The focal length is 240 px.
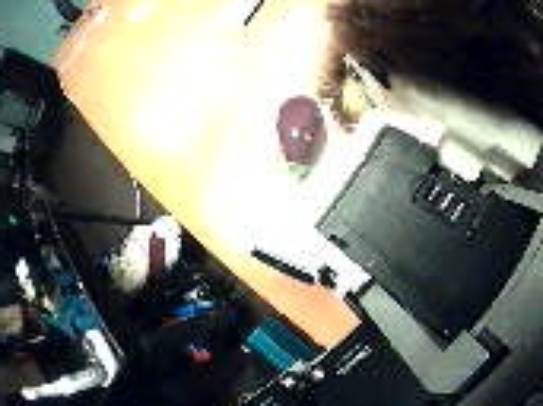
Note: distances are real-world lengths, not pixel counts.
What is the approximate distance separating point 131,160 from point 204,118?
0.326 meters

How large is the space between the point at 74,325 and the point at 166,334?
13.01 inches

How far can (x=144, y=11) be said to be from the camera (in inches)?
37.63

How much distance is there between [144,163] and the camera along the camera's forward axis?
0.712 m

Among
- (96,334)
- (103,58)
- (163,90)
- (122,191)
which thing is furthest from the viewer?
(122,191)

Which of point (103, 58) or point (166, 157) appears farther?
point (103, 58)

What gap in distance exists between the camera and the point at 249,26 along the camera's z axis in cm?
64.7

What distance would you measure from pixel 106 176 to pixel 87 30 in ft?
4.831

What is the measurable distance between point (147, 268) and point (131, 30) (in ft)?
4.327

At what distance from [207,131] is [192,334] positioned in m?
0.699

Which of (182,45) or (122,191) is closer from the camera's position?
(182,45)

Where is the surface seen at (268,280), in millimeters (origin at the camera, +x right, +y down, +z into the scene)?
(-4, 169, 510)

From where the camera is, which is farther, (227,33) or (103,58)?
(103,58)

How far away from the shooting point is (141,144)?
0.735 metres

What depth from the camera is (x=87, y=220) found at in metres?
0.995

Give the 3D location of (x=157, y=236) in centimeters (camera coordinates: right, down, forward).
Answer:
(-63.3, 19.3, 123.5)

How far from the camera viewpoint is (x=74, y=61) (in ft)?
4.112

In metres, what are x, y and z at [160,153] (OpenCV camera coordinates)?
(-0.347, -0.155, 0.691)

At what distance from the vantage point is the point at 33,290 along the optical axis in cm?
62.6

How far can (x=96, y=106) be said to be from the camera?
92.6 cm

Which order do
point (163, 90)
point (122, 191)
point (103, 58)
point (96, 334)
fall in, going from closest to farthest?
point (96, 334) < point (163, 90) < point (103, 58) < point (122, 191)

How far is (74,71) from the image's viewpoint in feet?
3.931

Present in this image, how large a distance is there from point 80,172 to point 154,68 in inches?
97.30
